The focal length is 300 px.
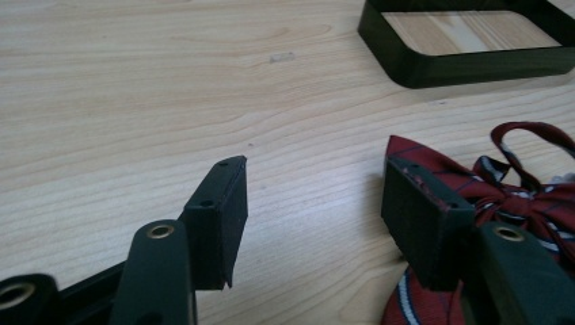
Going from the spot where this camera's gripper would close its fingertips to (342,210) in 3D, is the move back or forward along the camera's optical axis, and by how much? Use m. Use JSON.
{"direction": "forward", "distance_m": 0.051}

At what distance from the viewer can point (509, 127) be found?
0.525 feet

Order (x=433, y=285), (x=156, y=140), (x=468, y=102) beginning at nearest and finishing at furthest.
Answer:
1. (x=433, y=285)
2. (x=156, y=140)
3. (x=468, y=102)

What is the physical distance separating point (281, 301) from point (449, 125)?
0.564ft

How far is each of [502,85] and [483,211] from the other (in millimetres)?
165

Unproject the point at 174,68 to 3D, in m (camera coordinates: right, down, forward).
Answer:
(-0.083, -0.069, 0.214)

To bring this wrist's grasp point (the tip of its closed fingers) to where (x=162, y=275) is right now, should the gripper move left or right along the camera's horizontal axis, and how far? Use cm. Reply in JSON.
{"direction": "left", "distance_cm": 3.3}

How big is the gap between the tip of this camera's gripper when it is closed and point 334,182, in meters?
0.06

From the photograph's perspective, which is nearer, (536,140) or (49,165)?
(49,165)

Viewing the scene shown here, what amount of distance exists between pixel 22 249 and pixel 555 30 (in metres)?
0.45

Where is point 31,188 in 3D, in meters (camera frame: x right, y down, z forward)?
(-0.131, 0.013, 0.149)

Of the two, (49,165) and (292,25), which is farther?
(292,25)

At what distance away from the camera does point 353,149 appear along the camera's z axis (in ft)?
0.63

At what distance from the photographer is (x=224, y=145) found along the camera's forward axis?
0.590 feet

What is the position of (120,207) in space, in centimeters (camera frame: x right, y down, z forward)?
(-8.6, 2.3, 15.0)

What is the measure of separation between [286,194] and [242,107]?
7.1 cm

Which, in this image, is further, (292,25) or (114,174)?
(292,25)

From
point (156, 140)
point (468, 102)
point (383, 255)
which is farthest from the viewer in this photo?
point (468, 102)

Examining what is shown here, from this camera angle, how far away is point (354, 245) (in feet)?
0.51

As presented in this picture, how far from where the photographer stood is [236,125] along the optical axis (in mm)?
190

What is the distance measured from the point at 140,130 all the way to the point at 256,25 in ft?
0.47

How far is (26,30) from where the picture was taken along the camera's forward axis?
217 mm

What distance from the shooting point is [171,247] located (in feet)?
0.20

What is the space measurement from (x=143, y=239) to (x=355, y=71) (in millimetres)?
215

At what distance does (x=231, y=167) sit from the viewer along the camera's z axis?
95 mm

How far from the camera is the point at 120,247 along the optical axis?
139 millimetres

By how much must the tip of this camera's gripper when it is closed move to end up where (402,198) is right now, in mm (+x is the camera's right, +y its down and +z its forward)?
(25, 3, -24)
